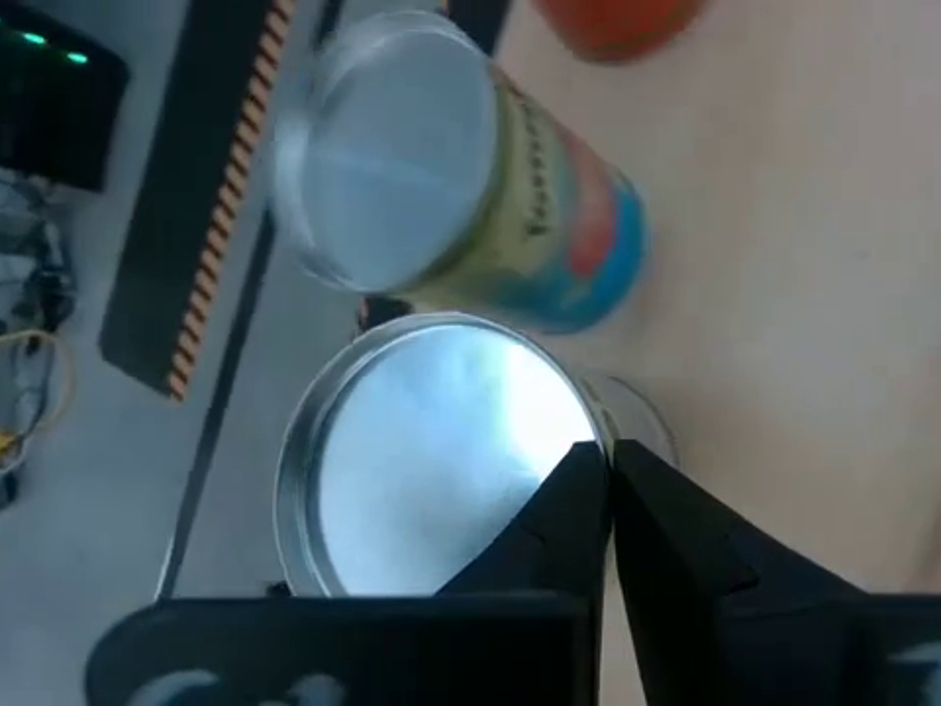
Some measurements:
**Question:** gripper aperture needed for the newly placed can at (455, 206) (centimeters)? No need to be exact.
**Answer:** Close to 6 cm.

